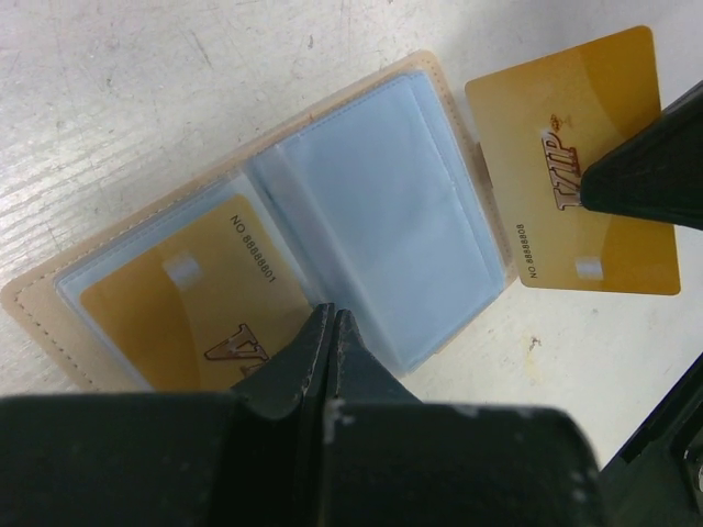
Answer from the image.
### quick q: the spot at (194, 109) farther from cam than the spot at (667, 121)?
Yes

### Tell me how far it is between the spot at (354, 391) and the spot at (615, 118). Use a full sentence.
Measured in 3D, the distance from the spot at (354, 391) to the spot at (615, 118) is 10.8 centimetres.

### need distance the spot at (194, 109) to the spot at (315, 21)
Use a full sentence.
The 3D distance between the spot at (194, 109) and the spot at (315, 21) comes to 5.1 centimetres.

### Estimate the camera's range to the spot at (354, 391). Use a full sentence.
In this image, the depth of the spot at (354, 391) is roughly 7.8 centimetres.

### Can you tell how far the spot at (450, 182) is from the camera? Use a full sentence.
In this image, the depth of the spot at (450, 182) is roughly 16.7 centimetres.

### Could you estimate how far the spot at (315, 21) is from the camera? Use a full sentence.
The estimated depth of the spot at (315, 21) from the camera is 14.3 centimetres.

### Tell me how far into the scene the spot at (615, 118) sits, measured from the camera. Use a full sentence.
In camera coordinates, the spot at (615, 118) has a depth of 12.1 centimetres.

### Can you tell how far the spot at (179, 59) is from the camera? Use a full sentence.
The image puts the spot at (179, 59) at a depth of 12.6 centimetres.

